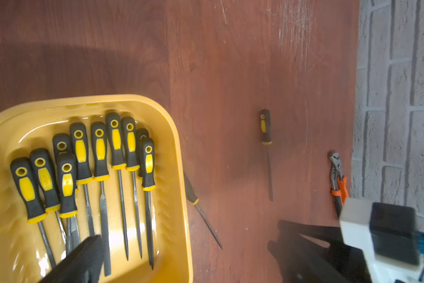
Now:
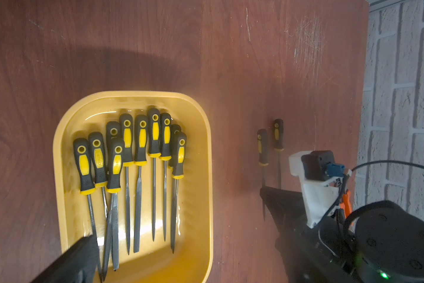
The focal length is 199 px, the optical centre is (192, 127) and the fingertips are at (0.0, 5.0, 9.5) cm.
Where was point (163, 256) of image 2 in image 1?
[141, 275]
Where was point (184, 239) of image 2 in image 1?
[164, 254]
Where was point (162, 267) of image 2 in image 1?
out of view
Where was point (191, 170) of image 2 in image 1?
[163, 179]
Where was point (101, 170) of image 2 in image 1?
[51, 192]
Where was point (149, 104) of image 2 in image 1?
[107, 108]
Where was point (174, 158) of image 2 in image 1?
[142, 168]
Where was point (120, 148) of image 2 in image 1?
[69, 166]
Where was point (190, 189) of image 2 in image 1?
[165, 200]
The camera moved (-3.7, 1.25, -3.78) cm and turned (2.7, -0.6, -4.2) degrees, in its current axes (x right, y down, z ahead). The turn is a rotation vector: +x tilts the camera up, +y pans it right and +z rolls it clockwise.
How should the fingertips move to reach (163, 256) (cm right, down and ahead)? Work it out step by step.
Match in image 1: (141, 275)
Lens distortion: small
With the camera's turn undone = (141, 275) rotated by (-2.7, 0.6, 4.2) degrees = (130, 285)
Disparity in x = 130 - 163 = -33 px
Pixels from centre = 130 - 192 = -62 px
Depth = (focal length * move right - pixels from centre * move ahead) / disparity = (199 * (-3.7) - (-62) * (-3.78)) / (-33) = (-736.3 - 234.36) / (-33) = -970.66 / (-33) = 29.4 cm
Right of the camera ~ -4.3 cm
Down from the camera ~ 17.9 cm
From the fingertips = (right, down, depth) - fingertips = (-4.3, 17.9, 29.4) - (0.0, 5.0, 9.5) = (-4.3, 12.9, 19.9) cm
Between the fingers? no
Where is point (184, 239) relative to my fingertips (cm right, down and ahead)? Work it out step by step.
Match in image 1: (164, 254)
Lens distortion: small
With the camera's turn undone = (164, 254) rotated by (-2.7, 0.6, 4.2) degrees = (155, 265)
Disparity in x = 155 - 184 = -29 px
Pixels from centre = 155 - 192 = -37 px
Depth = (focal length * move right - pixels from centre * move ahead) / disparity = (199 * (-3.7) - (-37) * (-3.78)) / (-29) = (-736.3 - 139.86) / (-29) = -876.16 / (-29) = 30.2 cm
Right of the camera ~ -1.1 cm
Down from the camera ~ 16.0 cm
From the fingertips = (right, down, depth) - fingertips = (-1.1, 16.0, 30.2) - (0.0, 5.0, 9.5) = (-1.1, 11.0, 20.7) cm
Between the fingers? no
